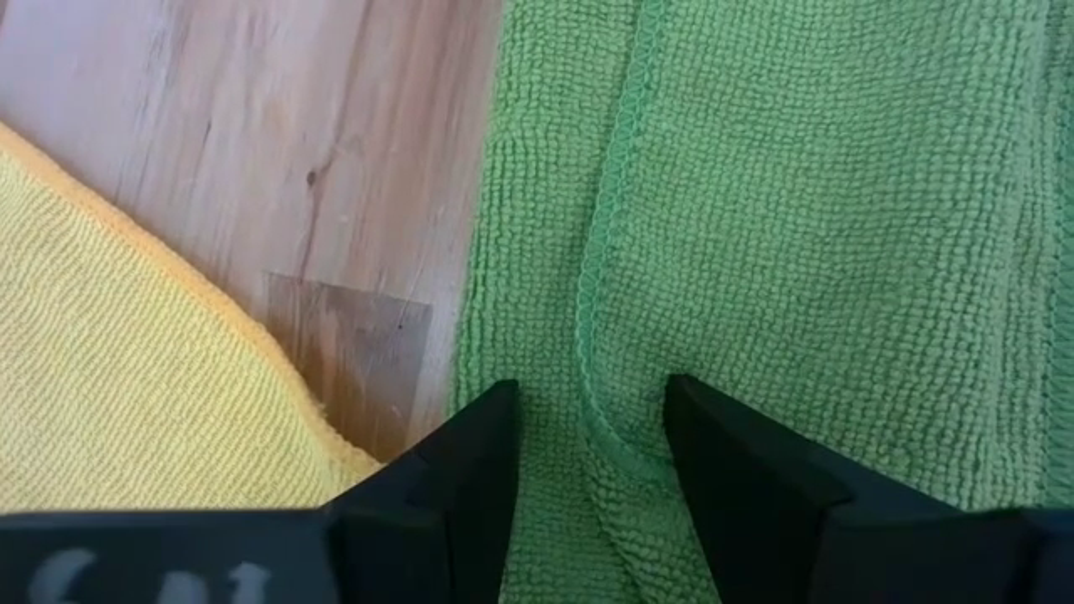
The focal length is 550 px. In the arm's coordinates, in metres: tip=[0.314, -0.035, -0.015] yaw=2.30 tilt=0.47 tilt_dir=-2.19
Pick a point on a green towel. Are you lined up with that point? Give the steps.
Green towel: at (777, 190)
Where the gripper would land: (592, 402)
Error right in the image: about 0.037 m
Error up in the image: about 0.041 m
Image right, in the arm's axes = (cos(yaw), sin(yaw)) = (cos(2.30), sin(2.30)) = (-0.666, 0.746)
Image up, in the arm's axes = (-sin(yaw), cos(yaw)) = (-0.746, -0.666)
Move = error right * image right + error up * image up = 0.037 * (-0.666, 0.746) + 0.041 * (-0.746, -0.666) = (-0.055, 0.000) m
Target = tip + move = (0.314, -0.035) + (-0.055, 0.000) = (0.259, -0.035) m
Length of the move = sqrt((-0.055)^2 + 0.000^2) = 0.055 m
Lined up (within 0.02 m)? 0.055 >= 0.02, so no
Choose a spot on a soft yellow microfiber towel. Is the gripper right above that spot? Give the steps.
Soft yellow microfiber towel: at (161, 418)
Where the gripper would land: (592, 402)
Error right in the image: about -0.093 m
Error up in the image: about -0.004 m
Image right, in the arm's axes = (cos(yaw), sin(yaw)) = (cos(2.30), sin(2.30)) = (-0.666, 0.746)
Image up, in the arm's axes = (-sin(yaw), cos(yaw)) = (-0.746, -0.666)
Move = error right * image right + error up * image up = -0.093 * (-0.666, 0.746) + (-0.004) * (-0.746, -0.666) = (0.065, -0.067) m
Target = tip + move = (0.314, -0.035) + (0.065, -0.067) = (0.379, -0.102) m
Length of the move = sqrt(0.065^2 + (-0.067)^2) = 0.093 m
Lined up (within 0.02 m)? 0.093 >= 0.02, so no
